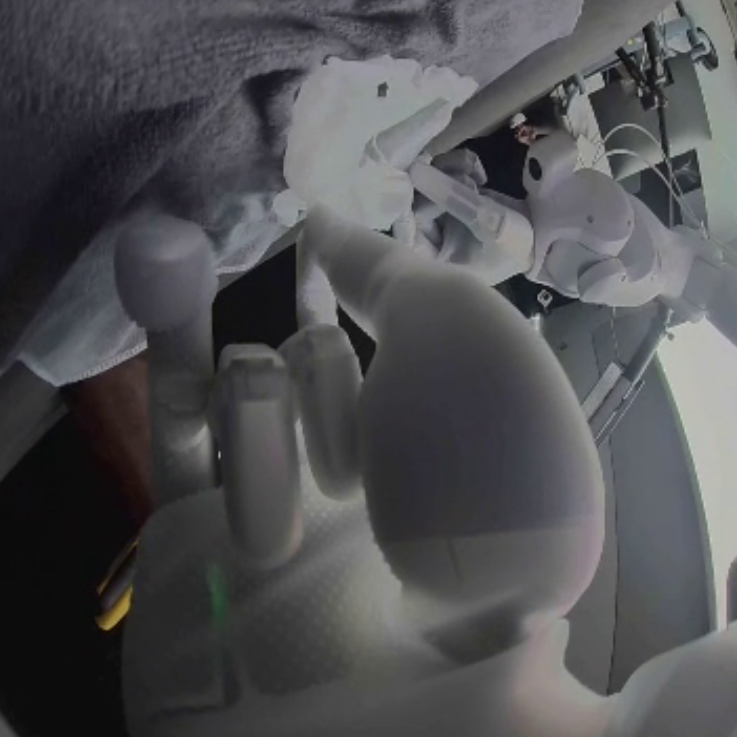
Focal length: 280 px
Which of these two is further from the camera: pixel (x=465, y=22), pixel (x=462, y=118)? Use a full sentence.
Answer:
In this photo, of pixel (x=465, y=22) and pixel (x=462, y=118), the more distant one is pixel (x=462, y=118).
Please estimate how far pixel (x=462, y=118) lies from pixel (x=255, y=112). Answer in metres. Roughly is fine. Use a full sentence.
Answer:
Taking depth into account, pixel (x=462, y=118) and pixel (x=255, y=112) are 0.34 meters apart.
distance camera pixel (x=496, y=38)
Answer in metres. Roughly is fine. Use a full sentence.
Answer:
From where the picture was taken, pixel (x=496, y=38) is about 0.09 meters away.
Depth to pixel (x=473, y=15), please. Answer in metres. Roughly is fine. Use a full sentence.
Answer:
From the viewpoint of this photo, pixel (x=473, y=15) is 0.07 meters away.
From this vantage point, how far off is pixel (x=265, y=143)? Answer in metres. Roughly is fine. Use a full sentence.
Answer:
Pixel (x=265, y=143) has a depth from the camera of 0.09 meters.
